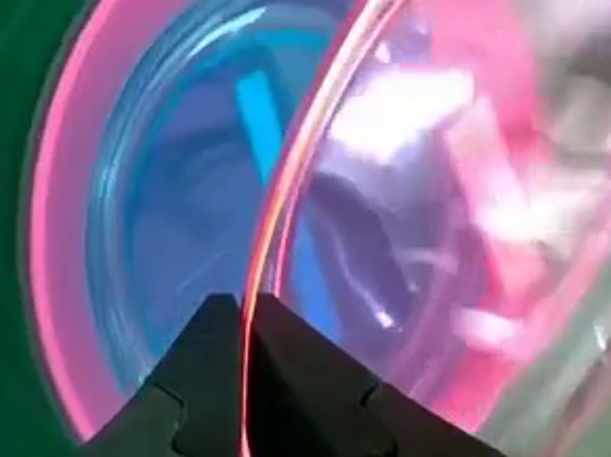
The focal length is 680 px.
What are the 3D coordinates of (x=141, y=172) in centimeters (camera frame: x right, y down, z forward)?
(-4.5, -1.5, 18.2)

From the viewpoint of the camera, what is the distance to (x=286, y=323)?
9.3cm

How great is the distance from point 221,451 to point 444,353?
12.6 centimetres

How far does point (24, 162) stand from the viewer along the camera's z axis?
0.531 feet

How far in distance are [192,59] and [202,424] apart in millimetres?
140

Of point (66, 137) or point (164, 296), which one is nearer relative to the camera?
point (66, 137)

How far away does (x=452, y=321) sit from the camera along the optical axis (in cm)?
17.9

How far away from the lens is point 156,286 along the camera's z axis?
189 mm

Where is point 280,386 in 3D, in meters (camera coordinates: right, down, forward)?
(-0.003, 0.017, 0.076)

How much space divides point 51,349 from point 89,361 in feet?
0.04

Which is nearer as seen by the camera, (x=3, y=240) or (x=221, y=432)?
(x=221, y=432)

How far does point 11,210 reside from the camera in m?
0.16

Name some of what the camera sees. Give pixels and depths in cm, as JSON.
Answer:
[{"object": "small cyan plate", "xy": [175, 172], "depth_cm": 18.9}]

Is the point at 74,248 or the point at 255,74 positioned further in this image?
the point at 255,74

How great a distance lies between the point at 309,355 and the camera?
8.3 cm

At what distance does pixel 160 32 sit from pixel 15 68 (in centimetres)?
4.0

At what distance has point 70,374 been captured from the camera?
17.4 centimetres

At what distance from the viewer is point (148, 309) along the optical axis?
0.619 ft
